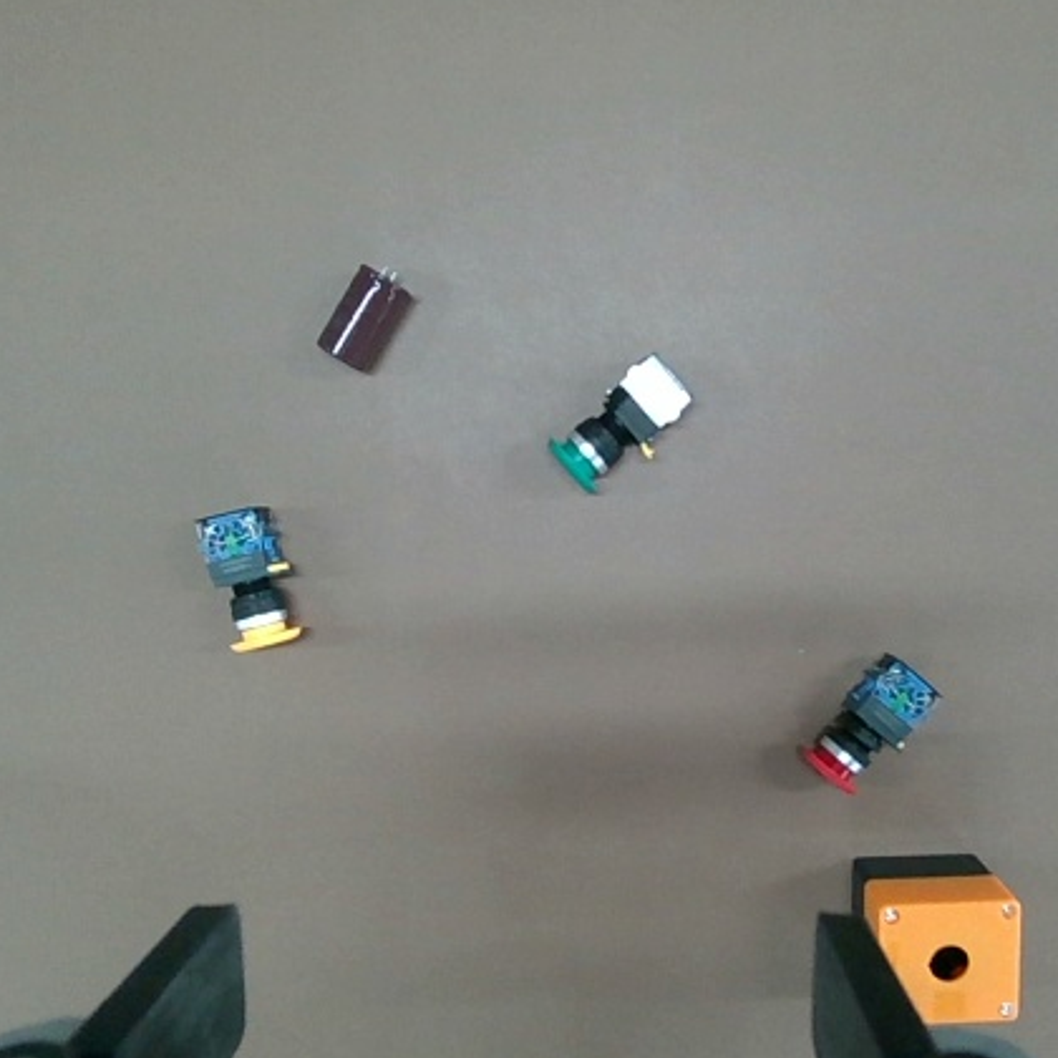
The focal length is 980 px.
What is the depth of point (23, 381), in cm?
55.5
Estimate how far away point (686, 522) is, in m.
0.561
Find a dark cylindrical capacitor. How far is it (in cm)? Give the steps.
Pixel: (361, 323)
Opposite edges: (342, 358), (393, 272)
Size in the image = √((393 - 342)² + (358 - 272)²) = 100 px
Physical size ≈ 5.4 cm
Distance from the camera = focal length · physical size / size in the image = 980 · 5.4 / 100 = 52.9 cm
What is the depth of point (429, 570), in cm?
56.7
